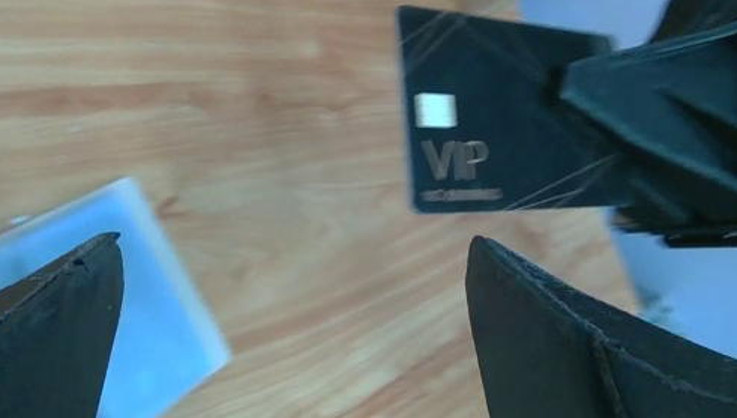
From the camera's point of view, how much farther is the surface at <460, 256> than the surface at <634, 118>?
12.0 in.

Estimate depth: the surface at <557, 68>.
7.6 in.

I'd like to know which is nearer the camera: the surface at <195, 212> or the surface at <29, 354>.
The surface at <29, 354>.

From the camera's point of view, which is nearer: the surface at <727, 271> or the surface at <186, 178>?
The surface at <186, 178>.

